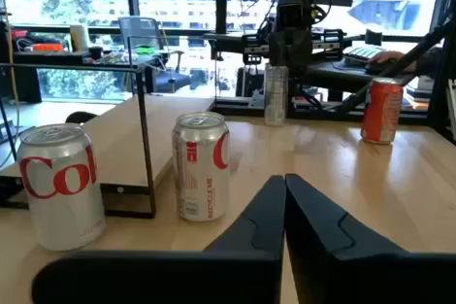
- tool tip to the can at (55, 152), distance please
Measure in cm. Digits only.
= 25.3
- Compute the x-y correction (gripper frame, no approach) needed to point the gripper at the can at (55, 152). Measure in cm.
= 18.7 left and 5.7 down
